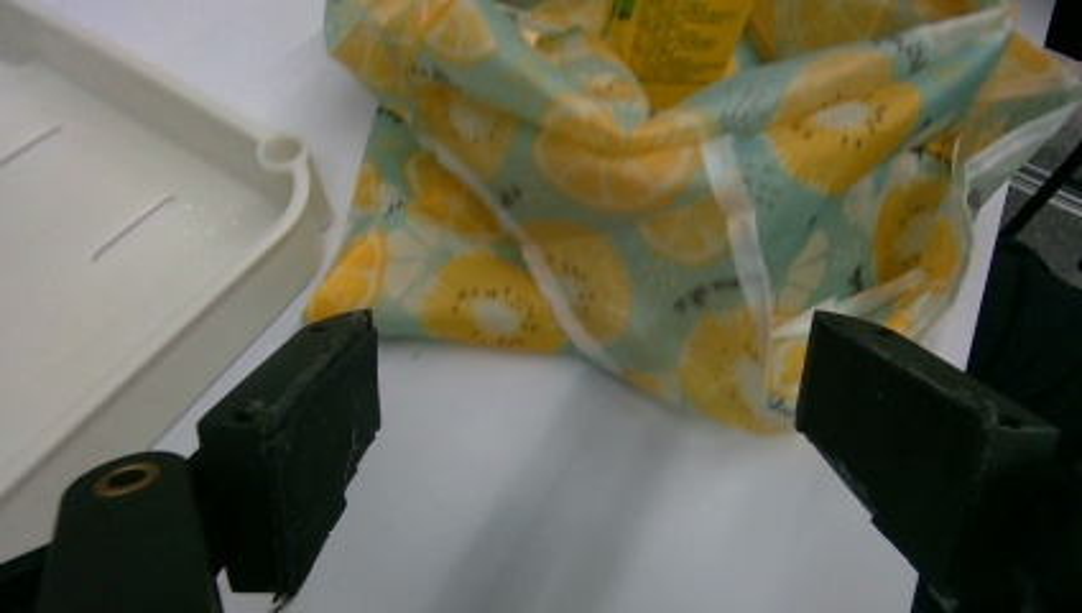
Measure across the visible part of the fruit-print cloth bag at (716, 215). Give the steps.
Actual size ≈ 20.4 cm
Edge pixels: (353, 215), (970, 215)
Size in the image = 970 − 353 = 617 px
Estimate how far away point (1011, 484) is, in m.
0.063
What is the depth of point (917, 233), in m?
0.172
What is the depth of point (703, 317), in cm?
15.6
